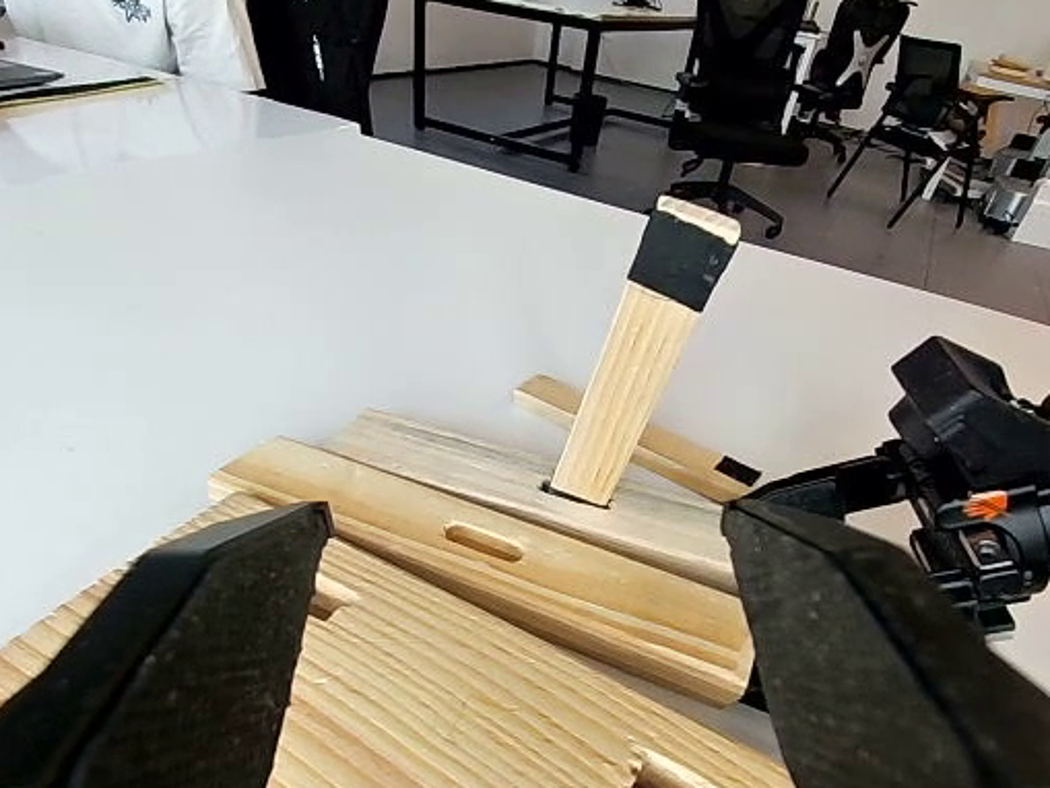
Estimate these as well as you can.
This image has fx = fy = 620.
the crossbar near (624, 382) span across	2.7 cm
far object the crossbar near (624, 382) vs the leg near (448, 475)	the leg
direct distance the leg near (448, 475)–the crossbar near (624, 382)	8.9 cm
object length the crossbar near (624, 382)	12.0 cm
